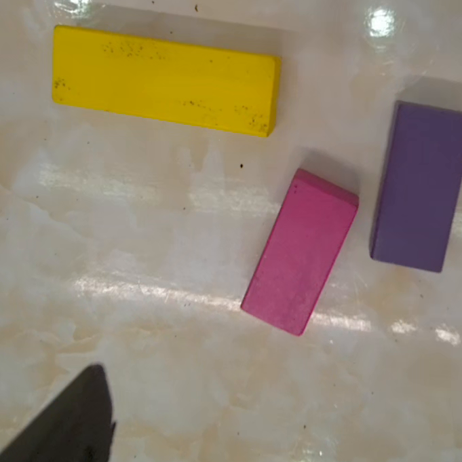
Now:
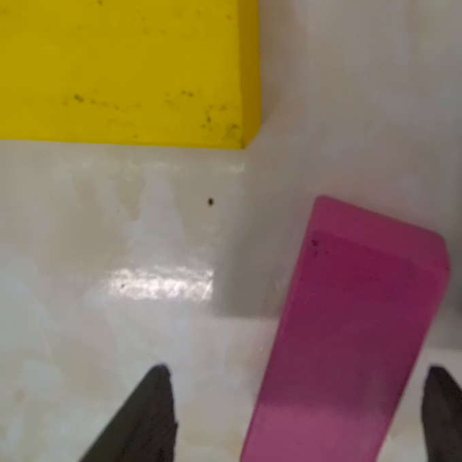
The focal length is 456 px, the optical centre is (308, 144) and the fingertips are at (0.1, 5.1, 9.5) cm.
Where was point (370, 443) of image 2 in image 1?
[311, 296]
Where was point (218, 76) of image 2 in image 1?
[260, 101]
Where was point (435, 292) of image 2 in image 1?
[350, 219]
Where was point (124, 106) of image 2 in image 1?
[213, 109]
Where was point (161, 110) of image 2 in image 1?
[231, 113]
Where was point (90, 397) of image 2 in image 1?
[151, 276]
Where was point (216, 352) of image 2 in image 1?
[231, 251]
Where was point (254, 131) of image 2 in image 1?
[271, 129]
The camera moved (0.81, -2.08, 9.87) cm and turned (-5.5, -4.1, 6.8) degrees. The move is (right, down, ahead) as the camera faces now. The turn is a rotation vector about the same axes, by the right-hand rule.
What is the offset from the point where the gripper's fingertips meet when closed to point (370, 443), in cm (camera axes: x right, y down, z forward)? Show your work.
Match in image 1: (311, 296)
Lens distortion: small
With the camera's turn undone = (311, 296) rotated by (5.5, 4.1, -6.8) degrees = (358, 246)
Parallax in y = 246 - 443 = -197 px
Pixels from centre = 246 - 144 = 102 px
Depth = (focal length * move down - pixels from centre * move ahead) / parallax = (456 * (-2.08) - 102 * 9.87) / (-197) = (-948.48 - 1006.74) / (-197) = -1955.22 / (-197) = 9.9 cm
Right of the camera ≈ 1.4 cm
Down from the camera ≈ 6.1 cm
Offset = (right, down, depth) - fingertips = (1.4, 6.1, 9.9) - (0.1, 5.1, 9.5) = (1.3, 1.0, 0.4) cm
Would closing now pinch that exact spot? maybe
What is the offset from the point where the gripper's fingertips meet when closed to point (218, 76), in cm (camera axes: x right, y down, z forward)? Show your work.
Match in image 1: (260, 101)
Lens distortion: small
With the camera's turn undone = (260, 101) rotated by (5.5, 4.1, -6.8) degrees = (285, 61)
Parallax in x = 285 - 218 = 67 px
Pixels from centre = 285 - 308 = -23 px
Depth = (focal length * move right - pixels from centre * move ahead) / parallax = (456 * 0.81 - (-23) * 9.87) / 67 = (369.36 - (-227.01)) / 67 = 596.37 / 67 = 8.9 cm
Right of the camera = (x - centre x) * depth / focal length = (218 - 308) * 8.9 / 456 = -1.8 cm
Down from the camera = (y - centre y) * depth / focal length = (76 - 144) * 8.9 / 456 = -1.3 cm
Offset = (right, down, depth) - fingertips = (-1.8, -1.3, 8.9) - (0.1, 5.1, 9.5) = (-1.9, -6.4, -0.6) cm
Would closing now pinch that exact spot? no
